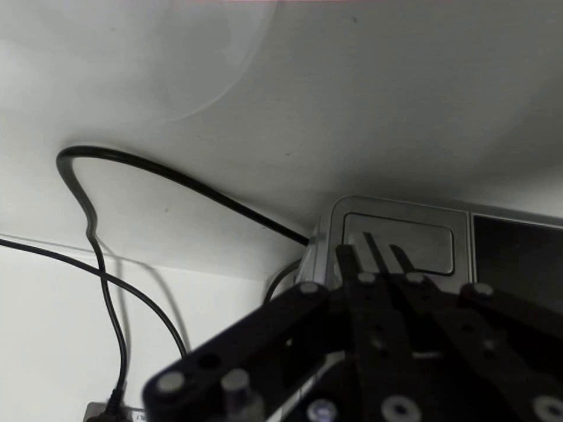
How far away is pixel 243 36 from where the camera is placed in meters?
0.134

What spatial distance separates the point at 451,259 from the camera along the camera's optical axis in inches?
8.34

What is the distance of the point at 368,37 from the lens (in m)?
0.141

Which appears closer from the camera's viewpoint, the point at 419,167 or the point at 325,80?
the point at 325,80

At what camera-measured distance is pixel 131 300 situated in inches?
19.22

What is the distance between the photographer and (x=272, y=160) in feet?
0.749

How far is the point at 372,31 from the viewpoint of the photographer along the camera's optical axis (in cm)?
13.8

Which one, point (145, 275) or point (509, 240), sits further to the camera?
point (145, 275)

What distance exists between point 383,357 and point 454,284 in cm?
14.0

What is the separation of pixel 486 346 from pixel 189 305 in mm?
445

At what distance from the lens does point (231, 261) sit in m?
0.442

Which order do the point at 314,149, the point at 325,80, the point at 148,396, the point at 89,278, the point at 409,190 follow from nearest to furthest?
the point at 148,396 < the point at 325,80 < the point at 314,149 < the point at 409,190 < the point at 89,278

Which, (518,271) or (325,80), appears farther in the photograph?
(518,271)

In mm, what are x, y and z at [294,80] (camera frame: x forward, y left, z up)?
(166, -5, 54)

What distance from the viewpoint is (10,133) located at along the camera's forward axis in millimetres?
243

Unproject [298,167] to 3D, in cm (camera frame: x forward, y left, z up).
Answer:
(23.3, -1.0, 2.5)

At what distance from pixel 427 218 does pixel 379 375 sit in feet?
0.519

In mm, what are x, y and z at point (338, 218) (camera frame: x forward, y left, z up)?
(217, -31, -4)

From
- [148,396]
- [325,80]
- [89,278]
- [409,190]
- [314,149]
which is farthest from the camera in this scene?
[89,278]

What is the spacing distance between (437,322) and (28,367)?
0.511 m

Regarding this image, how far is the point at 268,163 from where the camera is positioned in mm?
233

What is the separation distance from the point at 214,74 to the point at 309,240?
0.190 m

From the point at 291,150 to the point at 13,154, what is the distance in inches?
7.47
